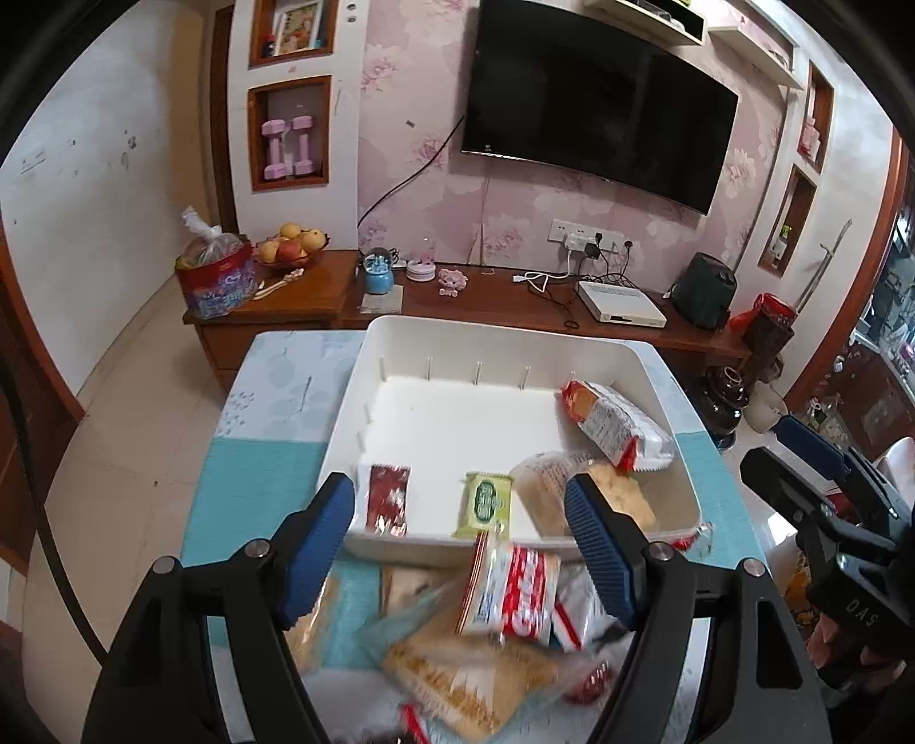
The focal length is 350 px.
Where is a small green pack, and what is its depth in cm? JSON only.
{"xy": [486, 504], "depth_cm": 30.9}
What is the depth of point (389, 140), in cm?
95.8
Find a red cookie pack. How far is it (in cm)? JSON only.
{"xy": [515, 590], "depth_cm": 19.4}
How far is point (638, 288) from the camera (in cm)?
142.1
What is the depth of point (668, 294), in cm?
143.0
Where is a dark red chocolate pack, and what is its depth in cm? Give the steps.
Pixel: (389, 499)
Endpoints: (367, 498), (405, 501)
Span in the image = sqrt((405 - 367)^2 + (501 - 498)^2) = 38 px
Physical span: about 3.5 cm
Depth = focal length * physical span / span in the image = 350 * 3.5 / 38 = 32.2 cm
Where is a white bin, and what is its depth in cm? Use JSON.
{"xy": [509, 344], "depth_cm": 39.7}
